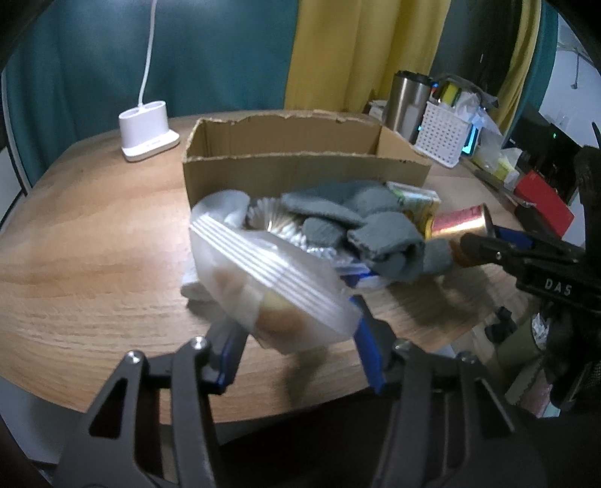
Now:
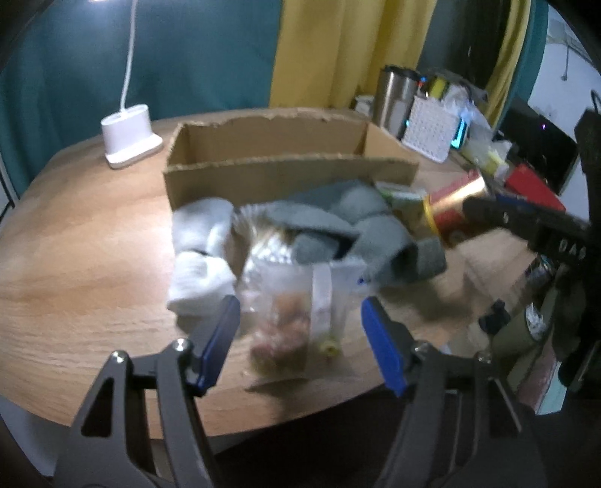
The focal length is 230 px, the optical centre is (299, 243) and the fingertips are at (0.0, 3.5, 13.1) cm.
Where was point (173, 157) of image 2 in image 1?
[192, 149]
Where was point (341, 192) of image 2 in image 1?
[354, 189]
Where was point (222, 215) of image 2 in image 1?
[238, 206]
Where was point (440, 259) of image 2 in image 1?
[447, 257]
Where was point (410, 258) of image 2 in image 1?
[417, 253]
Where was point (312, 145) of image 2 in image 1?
[327, 144]
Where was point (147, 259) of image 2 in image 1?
[161, 247]
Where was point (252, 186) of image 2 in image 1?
[269, 180]
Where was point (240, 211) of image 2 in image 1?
[256, 203]
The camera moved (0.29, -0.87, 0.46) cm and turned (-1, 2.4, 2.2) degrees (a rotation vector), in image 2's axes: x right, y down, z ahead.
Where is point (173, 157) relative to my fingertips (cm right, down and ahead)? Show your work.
Same point in image 1: (192, 149)
Lens distortion: too large to triangulate
Depth: about 17.6 cm
Right of the camera: about -11.5 cm
Down from the camera: about -7.9 cm
From the fingertips = (right, down, depth) - fingertips = (-11.5, -7.9, 17.6) - (0.0, 3.5, 13.1) = (-11.5, -11.4, 4.5) cm
Between the fingers? no
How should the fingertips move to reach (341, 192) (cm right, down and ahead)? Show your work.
Same point in image 1: (354, 189)
Lens distortion: small
Corrected for the turn = (354, 189) rotated by (1, -2.4, -2.2) degrees = (342, 183)
Shift in y = 183 - 192 = -9 px, too small to triangulate
Depth: about 19.2 cm
Right of the camera: about 3.6 cm
Down from the camera: about -4.4 cm
From the fingertips = (right, down, depth) - fingertips = (3.6, -4.4, 19.2) - (0.0, 3.5, 13.1) = (3.6, -7.9, 6.1) cm
Between the fingers? no
